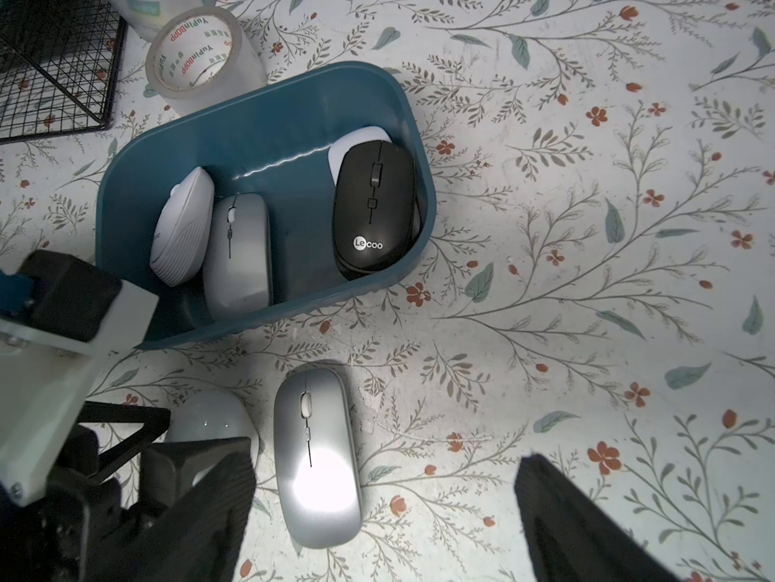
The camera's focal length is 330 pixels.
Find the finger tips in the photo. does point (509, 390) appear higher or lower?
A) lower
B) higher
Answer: B)
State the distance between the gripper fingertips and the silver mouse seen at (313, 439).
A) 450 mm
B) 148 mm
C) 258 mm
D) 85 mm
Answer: B)
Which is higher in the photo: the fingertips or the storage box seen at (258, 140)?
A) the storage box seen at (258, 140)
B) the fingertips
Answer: A)
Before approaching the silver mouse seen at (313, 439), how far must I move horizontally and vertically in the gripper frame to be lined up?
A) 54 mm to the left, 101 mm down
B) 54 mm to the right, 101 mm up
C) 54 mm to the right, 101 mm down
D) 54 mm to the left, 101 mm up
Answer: A)
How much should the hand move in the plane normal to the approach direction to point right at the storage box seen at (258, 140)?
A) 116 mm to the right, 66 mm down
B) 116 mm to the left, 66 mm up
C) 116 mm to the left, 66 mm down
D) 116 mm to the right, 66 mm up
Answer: B)
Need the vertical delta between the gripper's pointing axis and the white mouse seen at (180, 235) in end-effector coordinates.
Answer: 8 mm up
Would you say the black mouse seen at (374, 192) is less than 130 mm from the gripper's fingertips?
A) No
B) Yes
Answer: A)
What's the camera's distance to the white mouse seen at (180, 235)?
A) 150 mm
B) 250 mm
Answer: B)
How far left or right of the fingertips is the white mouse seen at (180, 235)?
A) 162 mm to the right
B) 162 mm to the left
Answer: B)
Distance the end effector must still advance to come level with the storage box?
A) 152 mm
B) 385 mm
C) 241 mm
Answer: C)
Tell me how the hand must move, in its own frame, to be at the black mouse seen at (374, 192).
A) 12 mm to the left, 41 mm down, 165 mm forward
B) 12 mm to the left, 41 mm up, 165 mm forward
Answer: B)
